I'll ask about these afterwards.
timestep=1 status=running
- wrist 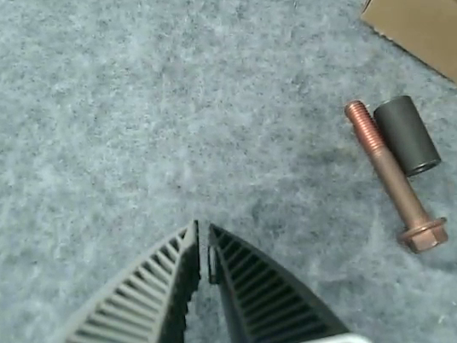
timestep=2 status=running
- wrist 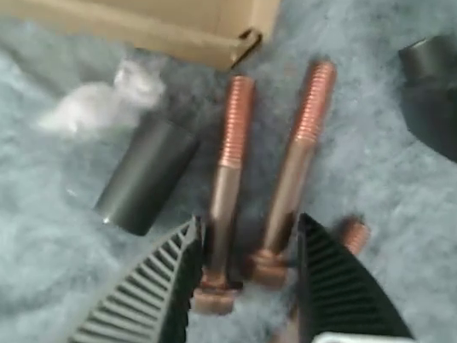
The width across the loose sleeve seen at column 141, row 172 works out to 1.8 cm.
